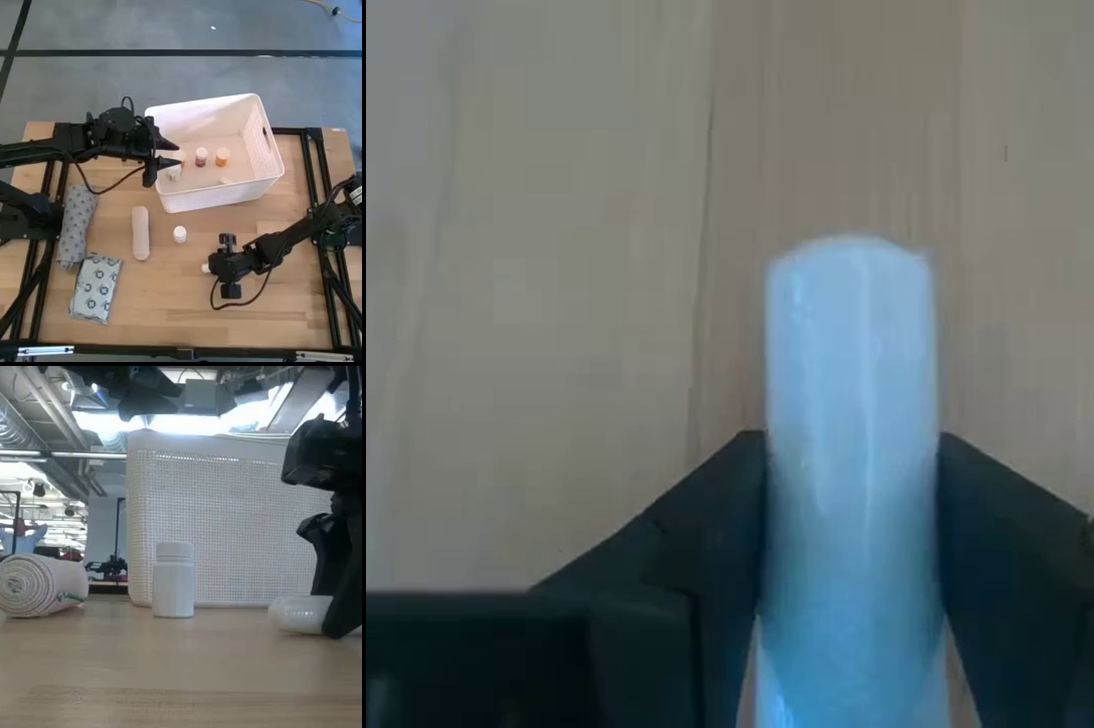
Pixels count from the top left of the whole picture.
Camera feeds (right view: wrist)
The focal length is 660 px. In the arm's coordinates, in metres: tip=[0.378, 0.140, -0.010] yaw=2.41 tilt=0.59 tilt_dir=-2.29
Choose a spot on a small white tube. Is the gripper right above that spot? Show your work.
Small white tube: at (850, 344)
Going straight down, the gripper lands at: (847, 478)
Gap right in the image ≈ 0.000 m
Gap up in the image ≈ 0.018 m
Image right, in the arm's axes = (cos(yaw), sin(yaw)) = (cos(2.41), sin(2.41)) = (-0.744, 0.668)
Image up, in the arm's axes = (-sin(yaw), cos(yaw)) = (-0.668, -0.744)
Move = gap right · image right + gap up · image up = 0.000 · (-0.744, 0.668) + 0.018 · (-0.668, -0.744) = (-0.012, -0.013) m
New position = tip + move = (0.378, 0.140) + (-0.012, -0.013) = (0.366, 0.127) m
Distance to move = √((-0.012)² + (-0.013)²) = 0.018 m
Lined up (within 0.02 m)? 0.018 < 0.02, so yes
